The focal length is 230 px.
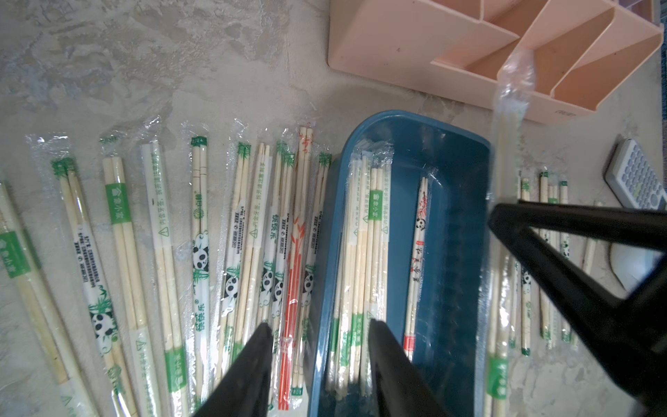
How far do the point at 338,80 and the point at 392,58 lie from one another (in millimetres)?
53

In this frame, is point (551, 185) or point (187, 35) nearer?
point (187, 35)

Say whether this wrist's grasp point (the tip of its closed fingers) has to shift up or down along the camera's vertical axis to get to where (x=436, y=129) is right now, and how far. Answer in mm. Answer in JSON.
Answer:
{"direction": "up", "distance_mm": 103}

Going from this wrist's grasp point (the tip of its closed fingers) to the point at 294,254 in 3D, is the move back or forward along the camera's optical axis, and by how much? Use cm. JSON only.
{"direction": "forward", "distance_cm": 10.9}

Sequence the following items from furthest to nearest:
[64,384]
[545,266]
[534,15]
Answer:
[534,15], [64,384], [545,266]

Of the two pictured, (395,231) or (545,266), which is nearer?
(545,266)

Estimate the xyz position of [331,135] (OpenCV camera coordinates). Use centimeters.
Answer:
(0.7, -6.1, 22.3)

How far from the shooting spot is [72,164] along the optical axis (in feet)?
0.54

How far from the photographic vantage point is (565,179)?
0.32m

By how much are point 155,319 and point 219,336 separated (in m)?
0.05

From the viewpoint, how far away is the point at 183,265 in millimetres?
184

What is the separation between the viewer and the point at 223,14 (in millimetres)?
200

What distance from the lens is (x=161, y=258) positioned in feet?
0.58

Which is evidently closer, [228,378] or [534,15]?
[228,378]

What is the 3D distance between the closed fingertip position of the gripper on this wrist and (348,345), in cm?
12.8

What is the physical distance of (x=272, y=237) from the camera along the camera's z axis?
7.78 inches

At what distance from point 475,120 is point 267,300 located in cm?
29.1

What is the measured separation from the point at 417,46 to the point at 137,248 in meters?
0.26

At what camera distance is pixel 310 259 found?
20.9 centimetres

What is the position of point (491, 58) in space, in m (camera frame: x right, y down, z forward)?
(0.163, -0.132, 0.226)

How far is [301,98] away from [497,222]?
0.584ft

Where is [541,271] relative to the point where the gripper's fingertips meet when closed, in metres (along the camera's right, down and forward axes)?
(0.108, -0.019, 0.020)

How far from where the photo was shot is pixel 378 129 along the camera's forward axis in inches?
7.26

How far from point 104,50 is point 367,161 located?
223 mm

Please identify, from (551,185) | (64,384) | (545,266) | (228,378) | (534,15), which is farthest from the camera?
(551,185)

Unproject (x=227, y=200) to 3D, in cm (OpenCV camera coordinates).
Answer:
(-8.0, -0.2, 19.3)

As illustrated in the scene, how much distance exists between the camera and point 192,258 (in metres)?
0.19
